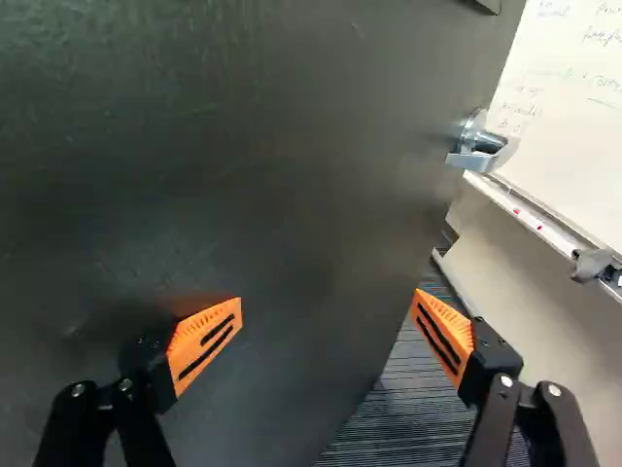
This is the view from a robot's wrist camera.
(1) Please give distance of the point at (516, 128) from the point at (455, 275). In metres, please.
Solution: 0.843 m
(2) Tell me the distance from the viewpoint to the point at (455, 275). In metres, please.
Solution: 1.423 m
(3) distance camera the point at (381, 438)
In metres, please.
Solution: 0.848 m
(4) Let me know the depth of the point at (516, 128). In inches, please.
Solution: 35.1 in
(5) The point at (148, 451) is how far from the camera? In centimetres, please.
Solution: 7.5 cm
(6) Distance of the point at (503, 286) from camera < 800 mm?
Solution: No
